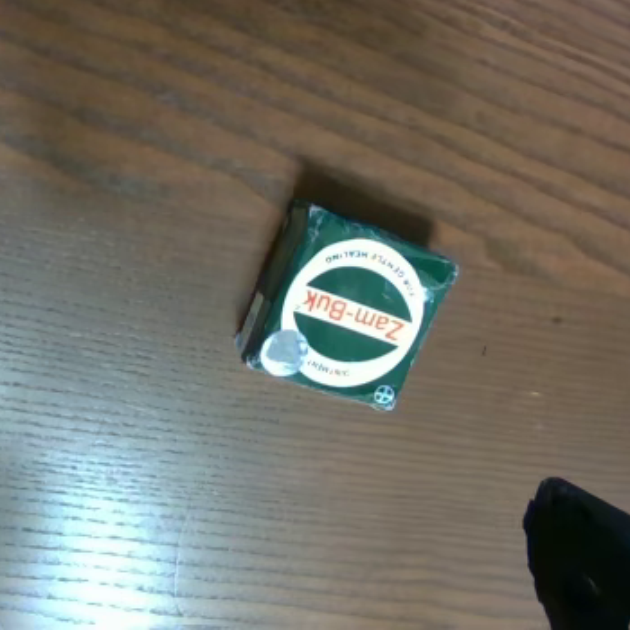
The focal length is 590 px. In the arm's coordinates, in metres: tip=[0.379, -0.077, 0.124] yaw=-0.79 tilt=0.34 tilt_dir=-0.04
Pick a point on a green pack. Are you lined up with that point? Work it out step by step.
Green pack: at (353, 287)
Spot straight below the gripper: (148, 319)
Offset right in the picture: about 0.071 m
Offset up in the picture: about 0.014 m
Picture right, in the arm's axes = (cos(yaw), sin(yaw)) = (cos(-0.79), sin(-0.79)) = (0.704, -0.710)
Picture up, in the arm's axes = (-sin(yaw), cos(yaw)) = (0.710, 0.704)
Move = offset right * picture right + offset up * picture up = 0.071 * (0.704, -0.710) + 0.014 * (0.710, 0.704) = (0.060, -0.041) m
Target = tip + move = (0.379, -0.077) + (0.060, -0.041) = (0.439, -0.118) m
Distance to move = sqrt(0.060^2 + (-0.041)^2) = 0.073 m
Lined up (within 0.02 m)? 0.073 >= 0.02, so no
